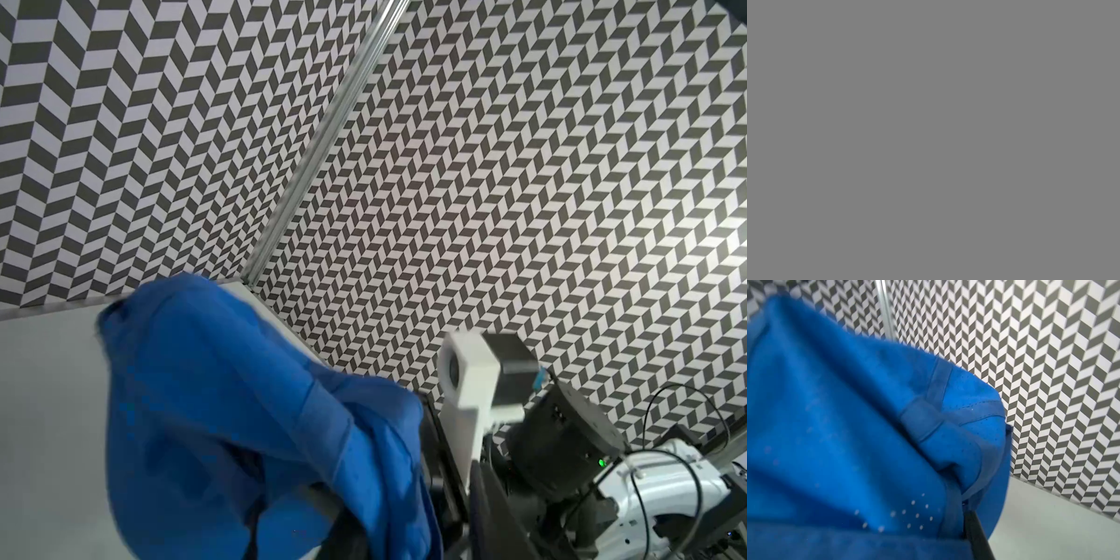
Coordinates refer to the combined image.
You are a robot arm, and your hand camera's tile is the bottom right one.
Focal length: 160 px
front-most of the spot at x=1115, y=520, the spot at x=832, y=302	the spot at x=1115, y=520
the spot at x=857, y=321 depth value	600 mm
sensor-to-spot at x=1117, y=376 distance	292 mm
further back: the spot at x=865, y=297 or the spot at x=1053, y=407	the spot at x=865, y=297
